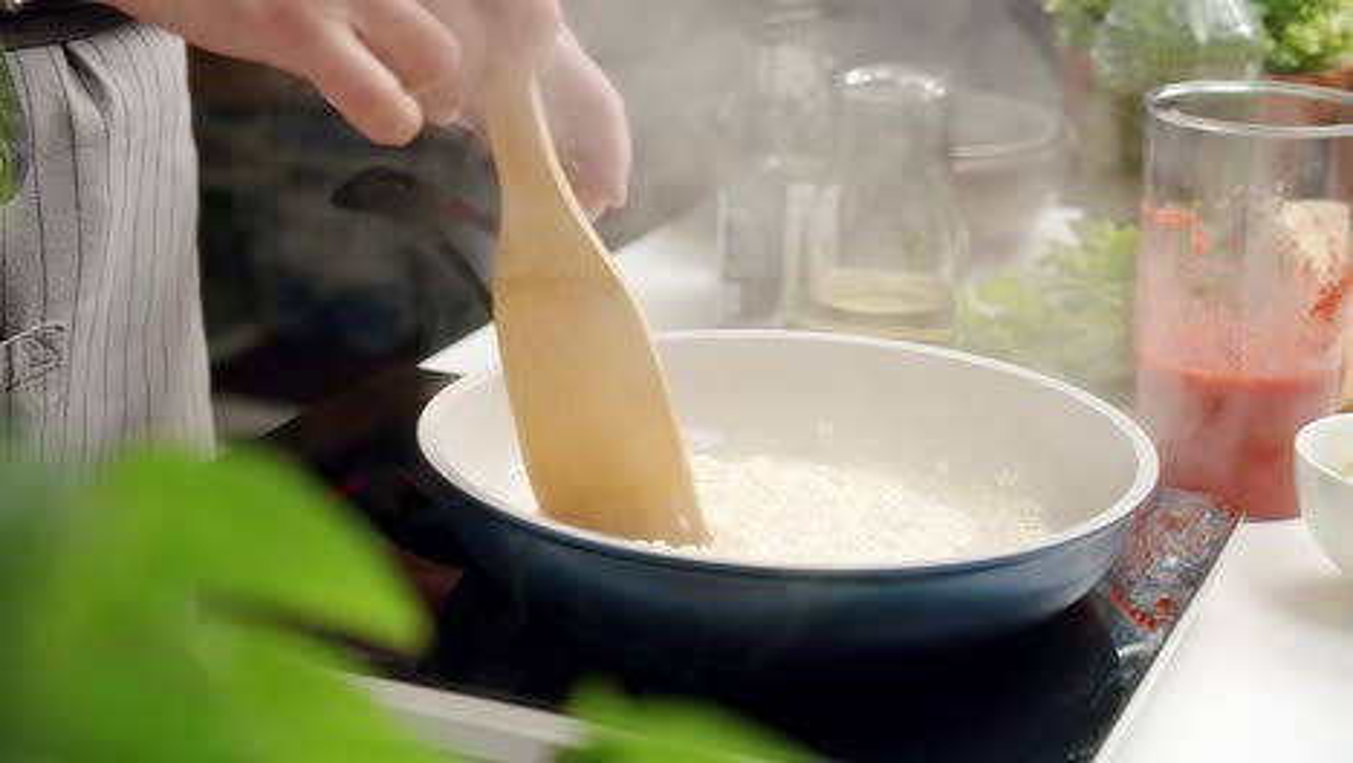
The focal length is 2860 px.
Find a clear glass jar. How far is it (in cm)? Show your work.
Pixel: (888, 215)
Endpoints: (880, 333), (897, 65)
Span in the image = √((897 - 880)² + (333 - 65)²) = 269 px
Real span ≈ 13.1 cm
Distance from the camera = focal length × real span / span in the image = 2860 × 13.1 / 269 = 139.3 cm
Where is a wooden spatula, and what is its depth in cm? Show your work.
Pixel: (579, 348)
Endpoints: (498, 76), (637, 539)
Span in the image = √((637 - 498)² + (539 - 76)²) = 483 px
Real span ≈ 18.1 cm
Distance from the camera = focal length × real span / span in the image = 2860 × 18.1 / 483 = 107.2 cm
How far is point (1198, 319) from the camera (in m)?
1.235
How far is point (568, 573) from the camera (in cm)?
98.0
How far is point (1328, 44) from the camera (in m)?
1.458
